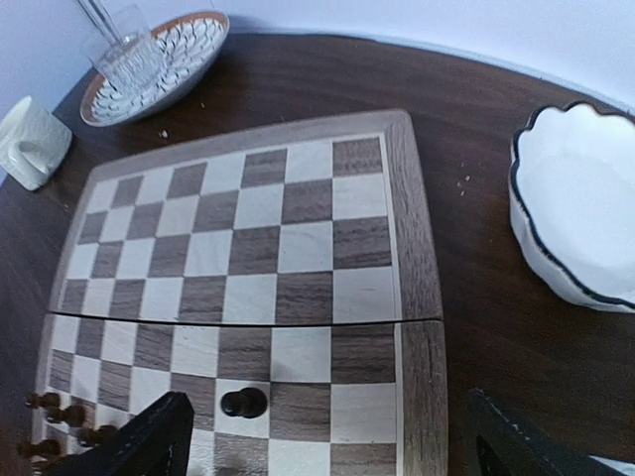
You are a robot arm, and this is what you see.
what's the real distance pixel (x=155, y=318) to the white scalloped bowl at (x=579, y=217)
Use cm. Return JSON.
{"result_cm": 27.6}
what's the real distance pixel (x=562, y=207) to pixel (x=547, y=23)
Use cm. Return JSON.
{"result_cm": 18.4}
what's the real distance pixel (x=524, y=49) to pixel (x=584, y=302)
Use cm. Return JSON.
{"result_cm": 25.1}
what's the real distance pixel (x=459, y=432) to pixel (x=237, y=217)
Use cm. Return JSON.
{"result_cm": 17.9}
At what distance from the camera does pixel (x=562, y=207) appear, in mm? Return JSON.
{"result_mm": 179}
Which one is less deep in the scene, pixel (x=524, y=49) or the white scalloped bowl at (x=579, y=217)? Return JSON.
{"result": "white scalloped bowl at (x=579, y=217)"}
